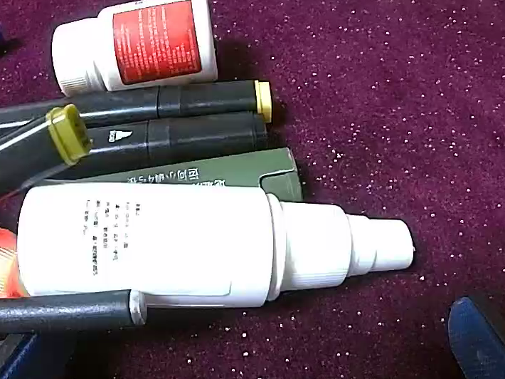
> If the red-labelled bottle at <137, 41> must leave the photo by the nearest side, which way does it travel, right or left?
a) left
b) right
a) left
> Suppose the picture is drawn on a screen starting at its bottom row. Which shows up first, the red-labelled bottle at <137, 41> or the white spray bottle at <201, 244>?
a) the white spray bottle
b) the red-labelled bottle
a) the white spray bottle
> Suppose the red-labelled bottle at <137, 41> gets flicked horizontally so it leaves the picture as soon as possible. Does it go left or right?
a) left
b) right
a) left
